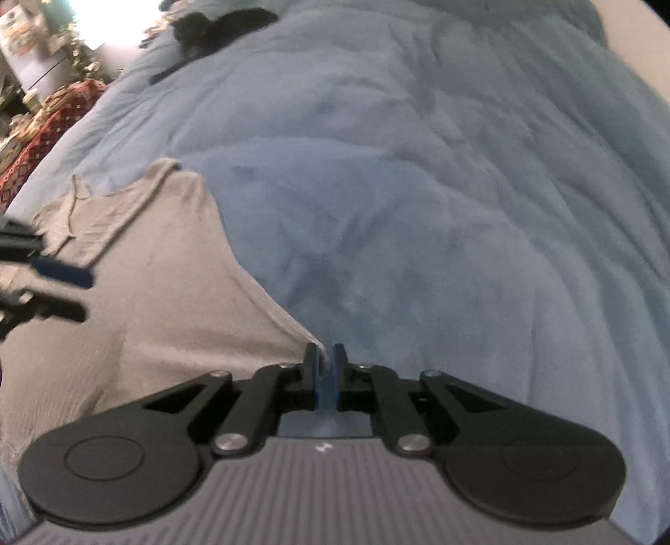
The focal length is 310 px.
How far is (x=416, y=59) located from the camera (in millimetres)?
371

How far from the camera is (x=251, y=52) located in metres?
0.395

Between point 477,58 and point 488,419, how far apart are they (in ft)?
2.065

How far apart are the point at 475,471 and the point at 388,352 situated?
0.377 ft

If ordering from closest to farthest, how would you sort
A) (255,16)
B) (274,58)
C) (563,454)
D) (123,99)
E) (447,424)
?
(563,454)
(447,424)
(274,58)
(123,99)
(255,16)

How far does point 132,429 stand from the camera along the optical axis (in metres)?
0.053

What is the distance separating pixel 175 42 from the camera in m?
0.661

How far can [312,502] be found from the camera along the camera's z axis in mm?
42

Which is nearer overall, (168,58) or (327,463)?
(327,463)

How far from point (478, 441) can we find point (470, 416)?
1.0 cm

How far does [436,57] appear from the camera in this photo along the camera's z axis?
0.426m

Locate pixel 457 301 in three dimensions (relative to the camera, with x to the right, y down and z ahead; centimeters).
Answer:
(7.3, 1.2, 16.9)

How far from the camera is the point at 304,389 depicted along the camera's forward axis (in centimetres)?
9.4

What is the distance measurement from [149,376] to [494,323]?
19.8 centimetres

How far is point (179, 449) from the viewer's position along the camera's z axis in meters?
0.050

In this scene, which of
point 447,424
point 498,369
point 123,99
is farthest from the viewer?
point 123,99

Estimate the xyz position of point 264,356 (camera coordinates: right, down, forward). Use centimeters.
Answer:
(-3.1, 3.7, 14.8)

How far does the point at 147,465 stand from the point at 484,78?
583 millimetres

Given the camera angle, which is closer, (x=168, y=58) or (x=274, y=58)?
(x=274, y=58)

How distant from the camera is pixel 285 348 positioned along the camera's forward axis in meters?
0.148

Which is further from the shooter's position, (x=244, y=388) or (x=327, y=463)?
(x=244, y=388)

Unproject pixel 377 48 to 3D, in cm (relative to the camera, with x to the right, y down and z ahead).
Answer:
(7.1, -33.8, 36.4)

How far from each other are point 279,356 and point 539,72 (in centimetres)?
67.6
